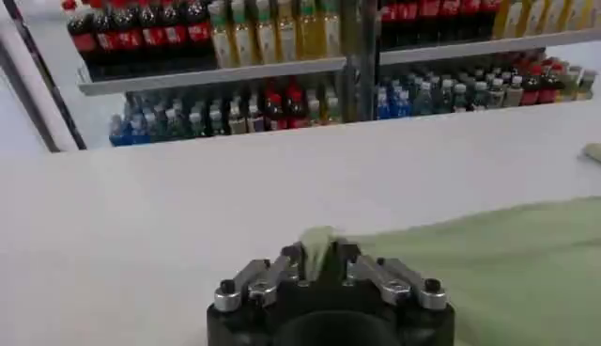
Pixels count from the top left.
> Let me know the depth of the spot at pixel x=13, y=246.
About 0.262 m from the camera.
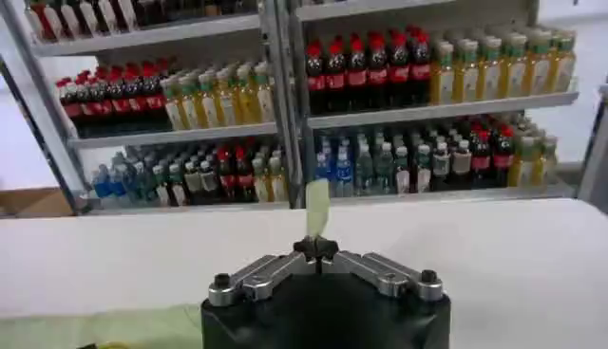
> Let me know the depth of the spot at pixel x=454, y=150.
About 1.139 m from the camera.
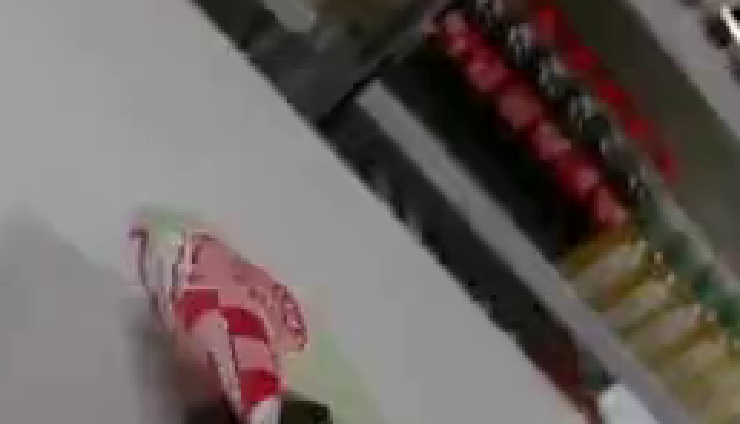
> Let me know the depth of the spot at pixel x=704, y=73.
About 1.400 m from the camera.
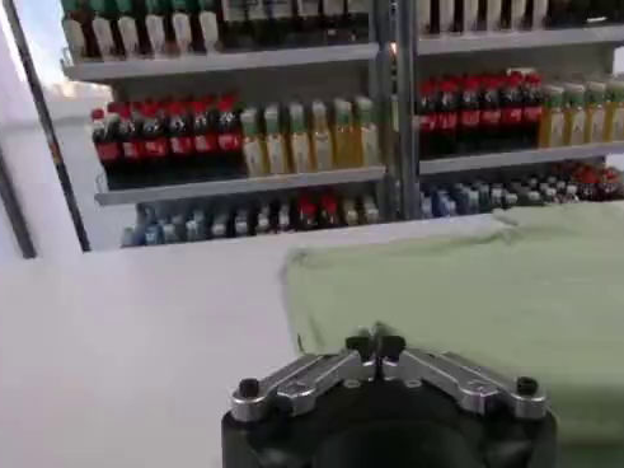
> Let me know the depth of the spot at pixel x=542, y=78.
About 1.575 m from the camera.
